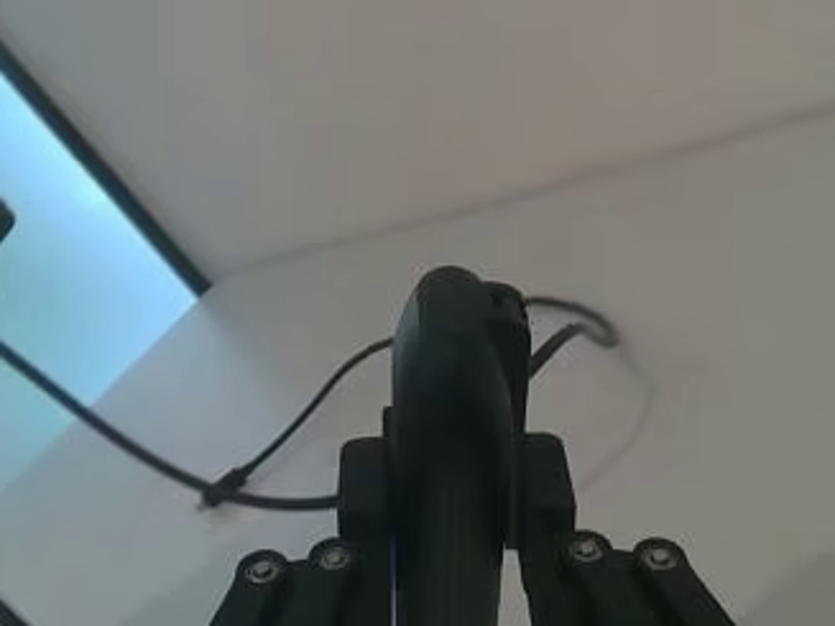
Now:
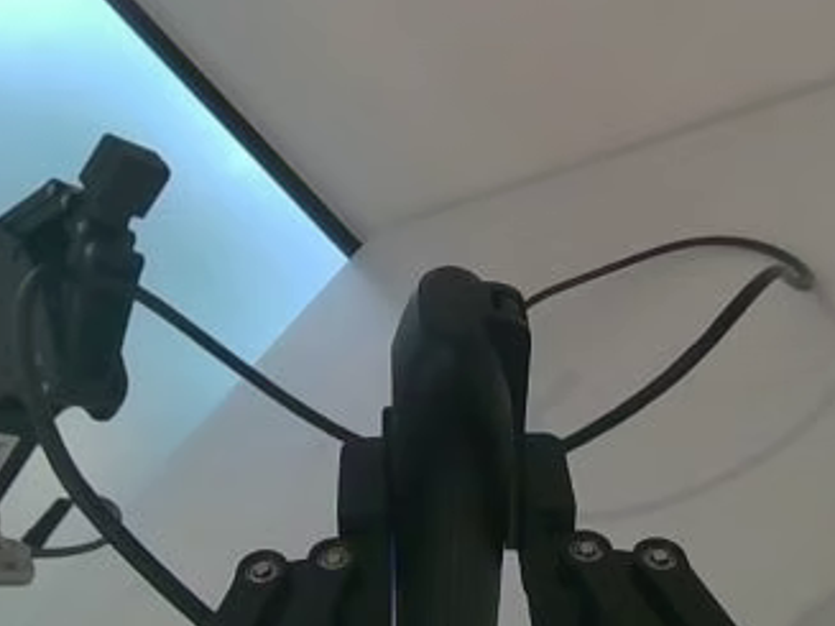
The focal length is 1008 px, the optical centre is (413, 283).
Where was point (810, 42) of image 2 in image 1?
[628, 121]
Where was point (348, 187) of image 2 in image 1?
[198, 228]
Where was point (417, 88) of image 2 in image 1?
[269, 136]
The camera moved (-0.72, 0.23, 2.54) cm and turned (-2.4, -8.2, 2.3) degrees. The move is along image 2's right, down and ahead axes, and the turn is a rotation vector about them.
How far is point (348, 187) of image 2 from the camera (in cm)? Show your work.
Match in image 1: (198, 228)
Lens distortion: small
With the camera's turn undone = (198, 228) rotated by (2.4, 8.2, -2.3) degrees = (342, 193)
Disparity in x = 342 − 348 = -6 px, too small to triangulate
Depth ≈ 92.6 cm
